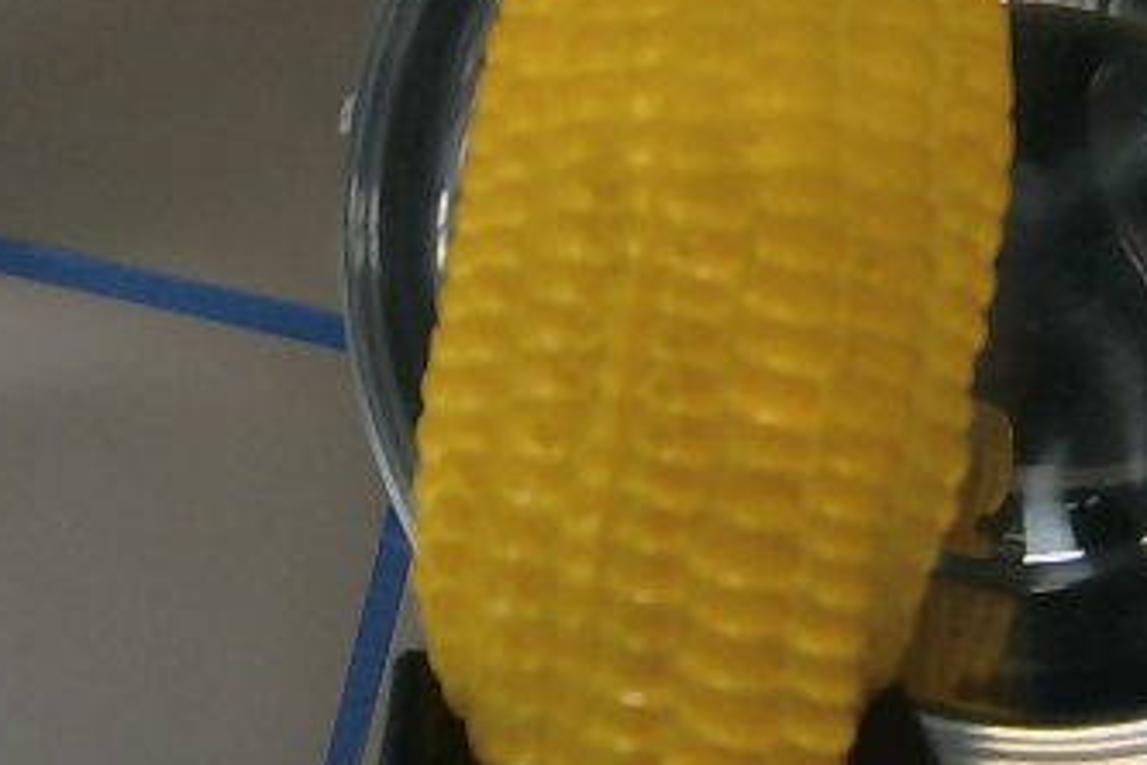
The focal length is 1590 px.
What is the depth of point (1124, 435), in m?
0.347
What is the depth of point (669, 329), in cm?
13.2
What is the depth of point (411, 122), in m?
0.314
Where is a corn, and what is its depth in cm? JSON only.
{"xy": [728, 211], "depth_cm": 13.3}
